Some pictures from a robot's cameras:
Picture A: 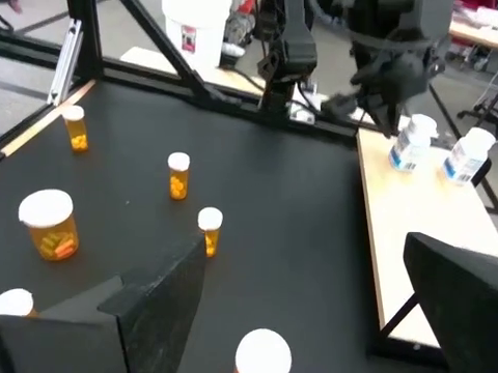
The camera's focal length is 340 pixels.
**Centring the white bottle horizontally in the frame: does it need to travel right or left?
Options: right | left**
left

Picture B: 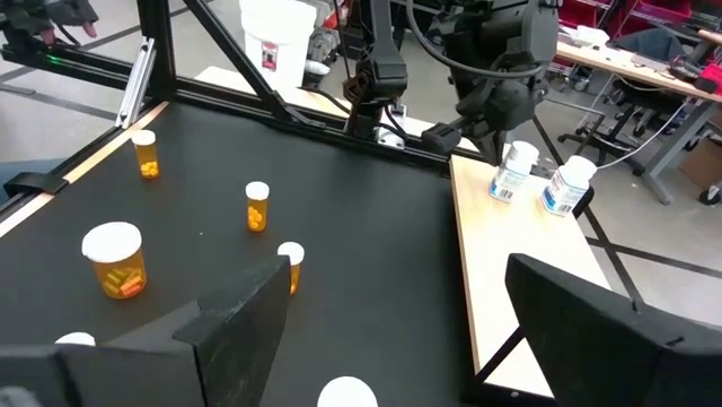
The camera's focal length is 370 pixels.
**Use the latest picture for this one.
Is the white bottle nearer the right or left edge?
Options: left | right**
right

